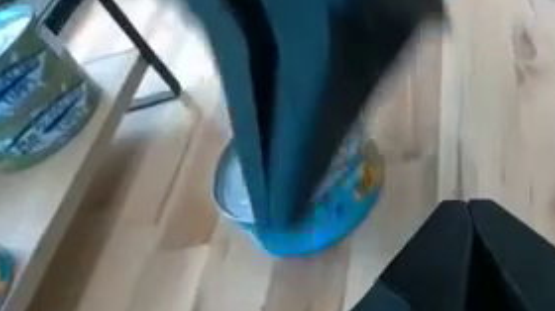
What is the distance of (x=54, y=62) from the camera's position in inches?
16.41

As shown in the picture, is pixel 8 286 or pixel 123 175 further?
pixel 123 175

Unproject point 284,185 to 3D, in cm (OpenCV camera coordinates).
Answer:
(0.3, 0.8, 18.4)

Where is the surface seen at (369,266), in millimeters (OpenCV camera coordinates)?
(44, 52, 303)

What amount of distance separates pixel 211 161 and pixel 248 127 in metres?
0.239

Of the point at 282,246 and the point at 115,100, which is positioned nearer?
the point at 282,246

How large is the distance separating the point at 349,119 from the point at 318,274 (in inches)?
5.86

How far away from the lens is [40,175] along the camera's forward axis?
1.364ft

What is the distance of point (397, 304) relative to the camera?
0.068 m

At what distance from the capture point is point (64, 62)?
0.427 m

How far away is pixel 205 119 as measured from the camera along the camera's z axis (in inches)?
18.06

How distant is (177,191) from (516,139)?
0.212 metres

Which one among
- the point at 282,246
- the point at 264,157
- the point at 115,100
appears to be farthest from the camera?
the point at 115,100

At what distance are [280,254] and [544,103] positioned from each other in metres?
0.156

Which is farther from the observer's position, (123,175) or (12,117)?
(123,175)

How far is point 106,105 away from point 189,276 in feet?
0.454

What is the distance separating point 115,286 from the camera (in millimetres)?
387

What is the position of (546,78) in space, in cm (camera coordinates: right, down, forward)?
(14.3, -4.1, 32.3)

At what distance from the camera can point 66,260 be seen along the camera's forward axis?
16.74 inches

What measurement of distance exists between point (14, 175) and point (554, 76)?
1.065 ft

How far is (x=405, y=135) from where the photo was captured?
1.144 ft

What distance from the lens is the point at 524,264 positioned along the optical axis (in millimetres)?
76

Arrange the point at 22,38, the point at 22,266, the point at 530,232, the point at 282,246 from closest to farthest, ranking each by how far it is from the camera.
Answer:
the point at 530,232, the point at 282,246, the point at 22,266, the point at 22,38
